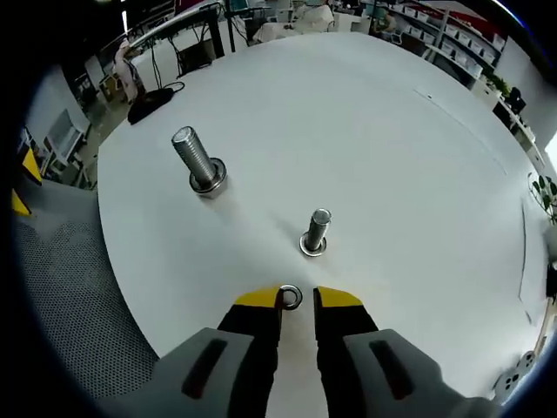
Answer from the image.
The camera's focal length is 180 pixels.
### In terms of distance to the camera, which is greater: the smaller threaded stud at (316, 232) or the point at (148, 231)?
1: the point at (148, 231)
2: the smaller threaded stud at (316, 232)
1

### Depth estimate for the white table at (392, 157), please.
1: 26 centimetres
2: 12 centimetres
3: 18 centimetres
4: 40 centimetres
3

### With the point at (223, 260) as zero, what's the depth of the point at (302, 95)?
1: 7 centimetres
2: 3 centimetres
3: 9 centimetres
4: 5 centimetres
3

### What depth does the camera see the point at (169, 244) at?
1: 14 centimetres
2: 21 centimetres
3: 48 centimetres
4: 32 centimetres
1

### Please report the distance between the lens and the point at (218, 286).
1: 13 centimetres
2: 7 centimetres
1

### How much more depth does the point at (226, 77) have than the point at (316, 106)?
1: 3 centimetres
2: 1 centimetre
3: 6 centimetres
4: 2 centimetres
3

